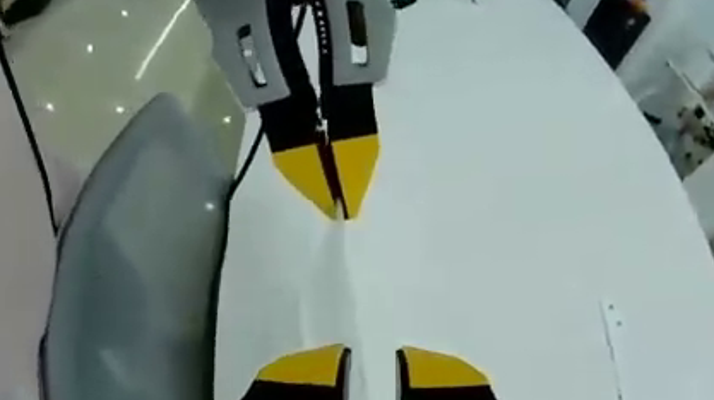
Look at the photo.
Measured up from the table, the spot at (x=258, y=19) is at 34 centimetres.
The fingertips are 28 centimetres off the table.
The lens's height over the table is 41 centimetres.
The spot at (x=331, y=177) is 27 centimetres above the table.
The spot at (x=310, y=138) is 29 centimetres above the table.
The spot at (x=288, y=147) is 28 centimetres above the table.
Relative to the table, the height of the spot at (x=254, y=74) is 31 centimetres.
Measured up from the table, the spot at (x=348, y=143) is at 29 centimetres.
